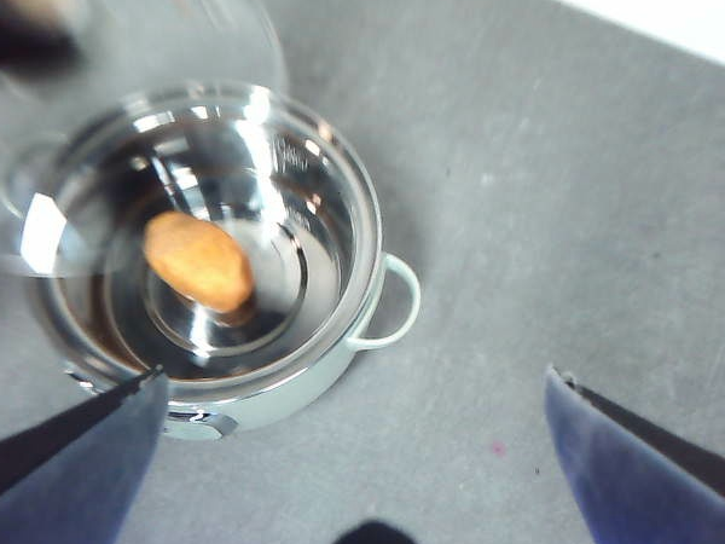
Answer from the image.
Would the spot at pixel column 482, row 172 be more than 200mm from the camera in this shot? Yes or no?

Yes.

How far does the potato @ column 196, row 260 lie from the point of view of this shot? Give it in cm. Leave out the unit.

39.8

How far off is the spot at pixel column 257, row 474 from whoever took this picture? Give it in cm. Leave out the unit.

44.9

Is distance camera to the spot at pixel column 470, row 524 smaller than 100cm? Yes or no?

Yes.

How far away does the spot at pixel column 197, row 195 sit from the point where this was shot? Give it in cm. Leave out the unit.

47.3

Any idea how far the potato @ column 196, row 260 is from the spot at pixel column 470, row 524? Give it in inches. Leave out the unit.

12.0

